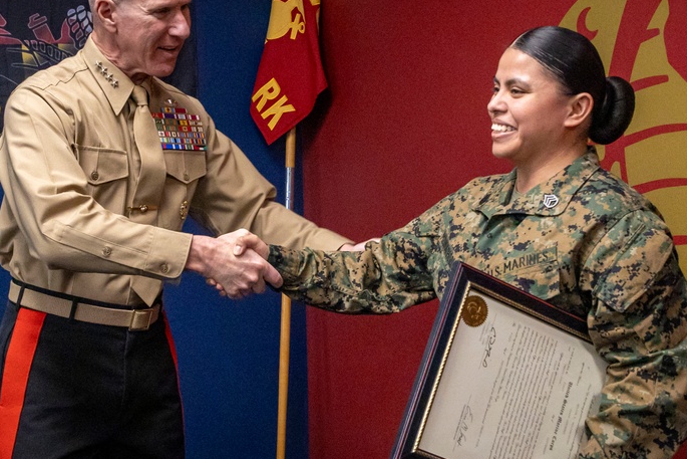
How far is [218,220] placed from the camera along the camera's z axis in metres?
2.56

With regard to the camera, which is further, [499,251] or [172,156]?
[172,156]

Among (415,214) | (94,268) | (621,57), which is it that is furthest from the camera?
(415,214)

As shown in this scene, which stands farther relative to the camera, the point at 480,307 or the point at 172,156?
the point at 172,156

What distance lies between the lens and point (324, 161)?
3.83m

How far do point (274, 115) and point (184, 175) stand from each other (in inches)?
56.7

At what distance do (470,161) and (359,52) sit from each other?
81cm

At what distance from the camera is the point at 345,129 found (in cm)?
366

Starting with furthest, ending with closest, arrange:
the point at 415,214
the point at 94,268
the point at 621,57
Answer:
1. the point at 415,214
2. the point at 621,57
3. the point at 94,268

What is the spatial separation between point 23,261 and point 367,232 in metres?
1.62

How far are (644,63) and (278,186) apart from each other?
1.94 m

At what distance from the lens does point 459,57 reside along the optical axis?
3012 millimetres

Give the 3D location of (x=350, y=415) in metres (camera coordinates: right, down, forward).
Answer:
(0.03, 0.72, 3.72)

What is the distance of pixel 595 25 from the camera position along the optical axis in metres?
2.48

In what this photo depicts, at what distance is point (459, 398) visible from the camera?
155 cm

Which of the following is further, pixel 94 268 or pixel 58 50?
pixel 58 50

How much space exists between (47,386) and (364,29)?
6.30 feet

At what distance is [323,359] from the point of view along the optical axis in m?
3.91

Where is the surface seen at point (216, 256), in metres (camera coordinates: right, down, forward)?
(-0.27, 0.06, 2.03)

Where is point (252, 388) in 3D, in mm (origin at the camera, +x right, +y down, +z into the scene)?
(-375, 651, 3942)

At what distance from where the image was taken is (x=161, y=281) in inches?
86.8

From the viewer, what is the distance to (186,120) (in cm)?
240

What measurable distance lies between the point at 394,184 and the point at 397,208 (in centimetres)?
9
